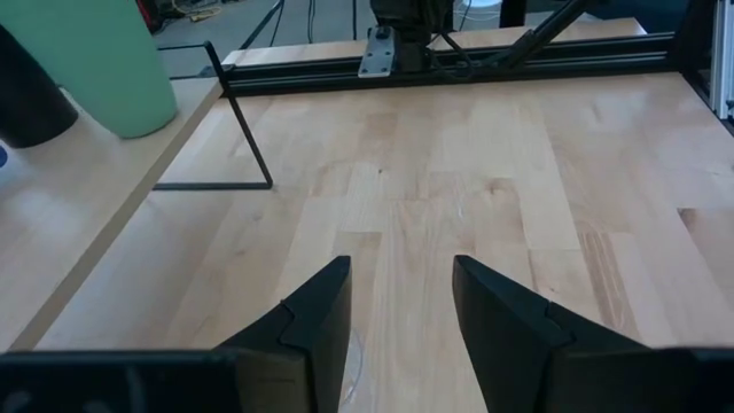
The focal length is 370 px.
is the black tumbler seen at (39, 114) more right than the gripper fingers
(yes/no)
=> No.
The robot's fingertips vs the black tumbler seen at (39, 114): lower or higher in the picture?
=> Lower.
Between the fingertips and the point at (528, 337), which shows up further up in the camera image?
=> The fingertips.
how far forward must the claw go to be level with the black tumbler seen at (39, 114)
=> About 21.9 centimeters.
